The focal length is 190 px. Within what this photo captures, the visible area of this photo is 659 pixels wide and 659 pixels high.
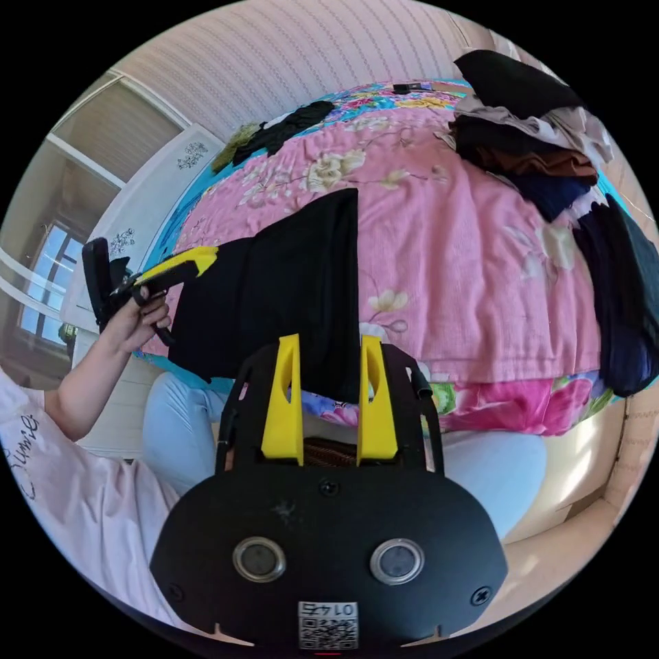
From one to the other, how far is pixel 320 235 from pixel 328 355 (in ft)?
0.48

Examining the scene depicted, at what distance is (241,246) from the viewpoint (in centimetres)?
31.4

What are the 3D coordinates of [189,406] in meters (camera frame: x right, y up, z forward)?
(-0.340, -0.168, 0.370)

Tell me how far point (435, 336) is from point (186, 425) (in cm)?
48.4

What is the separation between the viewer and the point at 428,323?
0.17m

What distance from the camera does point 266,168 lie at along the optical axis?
0.43 meters

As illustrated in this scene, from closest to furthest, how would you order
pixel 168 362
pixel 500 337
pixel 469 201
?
pixel 500 337, pixel 469 201, pixel 168 362

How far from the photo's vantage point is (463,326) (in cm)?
15.3

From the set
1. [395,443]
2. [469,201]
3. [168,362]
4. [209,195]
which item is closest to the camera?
[395,443]

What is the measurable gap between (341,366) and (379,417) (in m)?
0.12

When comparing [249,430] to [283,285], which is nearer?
[249,430]

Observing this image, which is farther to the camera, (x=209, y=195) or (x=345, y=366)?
(x=209, y=195)

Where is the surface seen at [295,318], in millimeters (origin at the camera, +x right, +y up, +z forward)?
(-42, 21, 221)

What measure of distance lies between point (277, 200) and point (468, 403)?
0.48 m

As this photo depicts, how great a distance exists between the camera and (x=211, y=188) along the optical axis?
2.143ft

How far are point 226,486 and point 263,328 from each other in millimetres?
218

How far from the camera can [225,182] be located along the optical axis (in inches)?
21.48

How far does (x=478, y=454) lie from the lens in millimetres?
143

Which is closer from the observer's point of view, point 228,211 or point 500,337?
point 500,337

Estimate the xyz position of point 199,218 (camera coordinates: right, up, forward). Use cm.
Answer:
(-48.3, 43.1, 52.7)

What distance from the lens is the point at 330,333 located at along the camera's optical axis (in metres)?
0.20

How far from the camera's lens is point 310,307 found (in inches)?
8.34

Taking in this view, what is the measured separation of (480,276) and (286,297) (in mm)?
221
